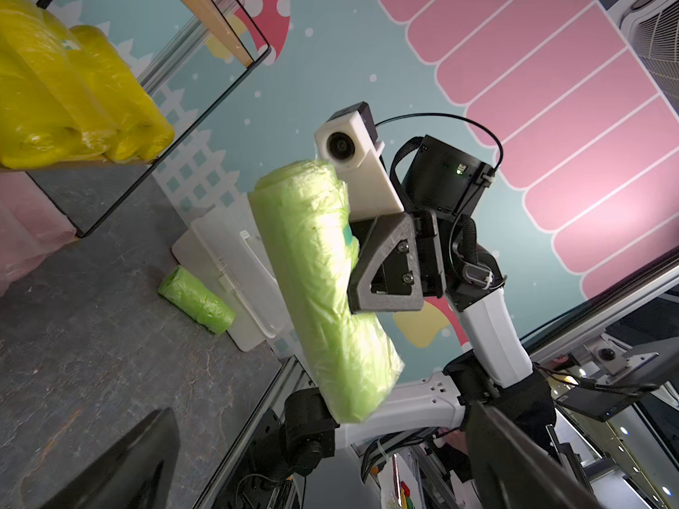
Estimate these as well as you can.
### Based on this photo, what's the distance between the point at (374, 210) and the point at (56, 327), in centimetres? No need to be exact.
Approximately 38 cm.

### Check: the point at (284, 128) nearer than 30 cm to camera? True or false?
False.

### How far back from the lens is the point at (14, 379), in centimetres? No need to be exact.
Approximately 27 cm.

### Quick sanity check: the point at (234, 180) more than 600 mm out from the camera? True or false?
True.

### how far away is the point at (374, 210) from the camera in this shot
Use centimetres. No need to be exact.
Approximately 25 cm.

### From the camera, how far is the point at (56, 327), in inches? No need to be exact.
Approximately 13 in.

